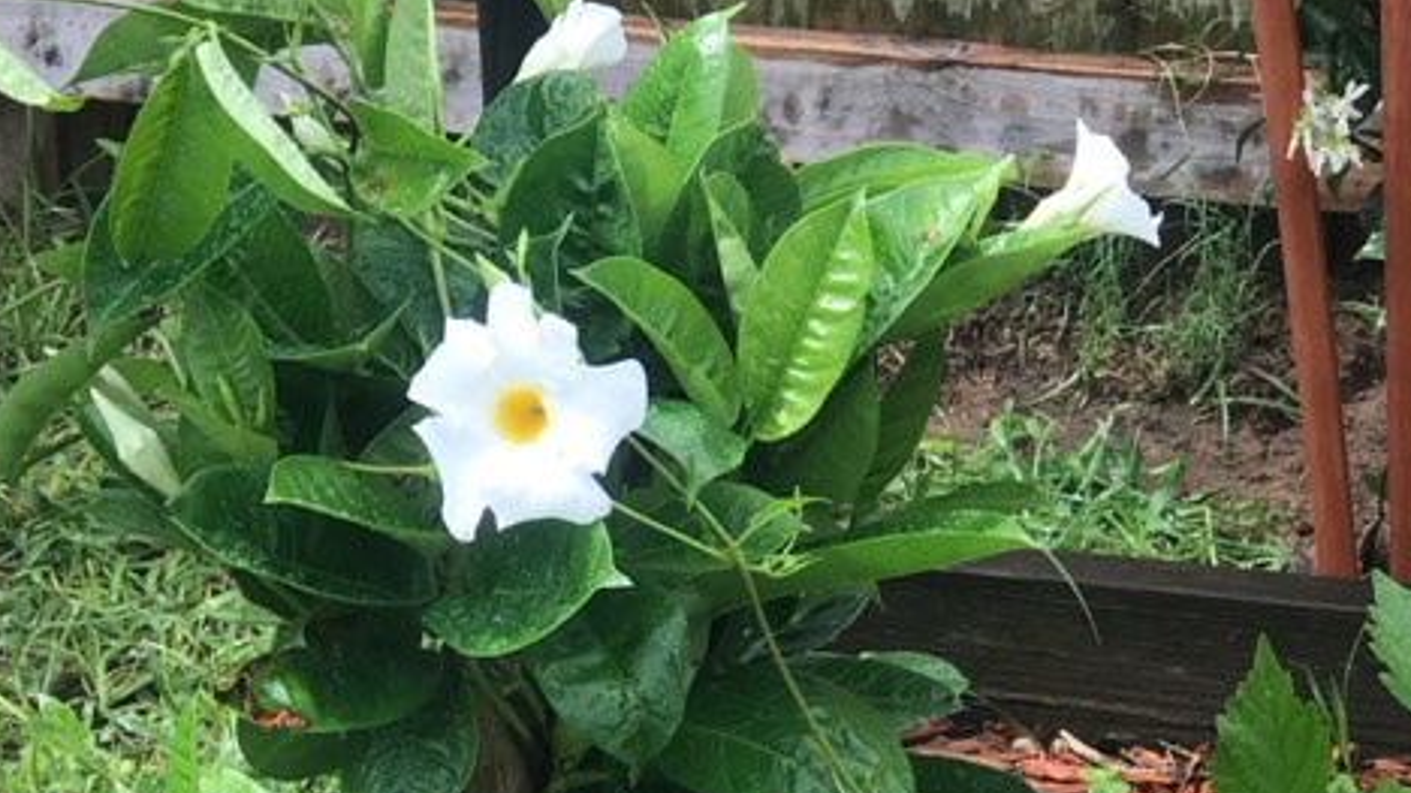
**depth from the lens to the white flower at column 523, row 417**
Estimated at 141.1cm.

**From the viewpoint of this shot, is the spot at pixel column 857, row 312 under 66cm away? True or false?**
False.

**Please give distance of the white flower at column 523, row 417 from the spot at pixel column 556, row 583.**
About 6.3cm.

